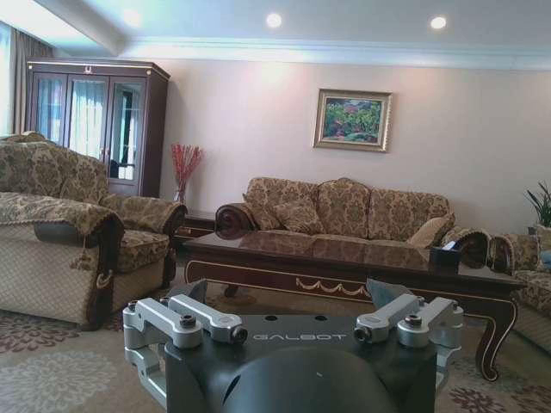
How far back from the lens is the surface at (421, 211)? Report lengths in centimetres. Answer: Estimated at 329.4 cm.
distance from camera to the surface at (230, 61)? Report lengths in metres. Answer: Somewhere near 3.883 m.
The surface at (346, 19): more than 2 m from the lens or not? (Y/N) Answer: Y
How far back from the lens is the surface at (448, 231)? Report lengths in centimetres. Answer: The surface at (448, 231) sits about 286.2 cm away.
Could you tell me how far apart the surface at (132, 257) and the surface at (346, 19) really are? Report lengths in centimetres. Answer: About 289.6 cm.
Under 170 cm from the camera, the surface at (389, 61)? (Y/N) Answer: N
